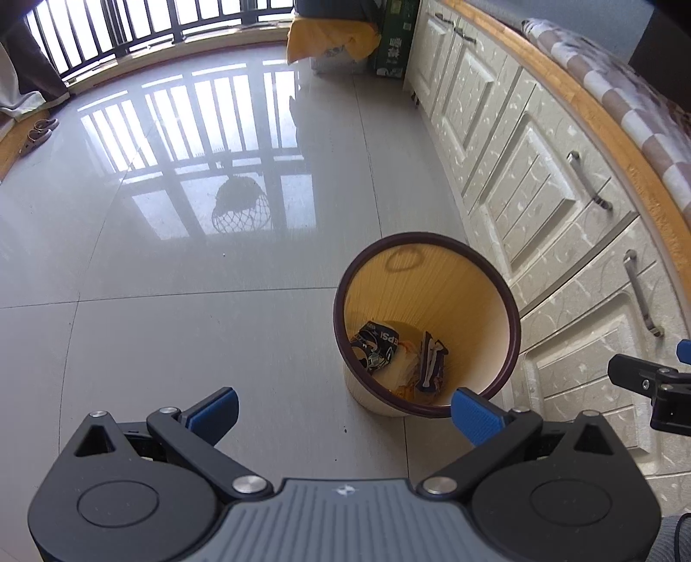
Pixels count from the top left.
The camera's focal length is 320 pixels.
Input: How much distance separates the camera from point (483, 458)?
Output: 7.0 centimeters
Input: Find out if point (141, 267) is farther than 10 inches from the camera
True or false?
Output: true
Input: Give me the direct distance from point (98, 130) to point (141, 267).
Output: 96.0 centimeters
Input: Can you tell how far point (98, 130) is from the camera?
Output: 93.9 centimeters
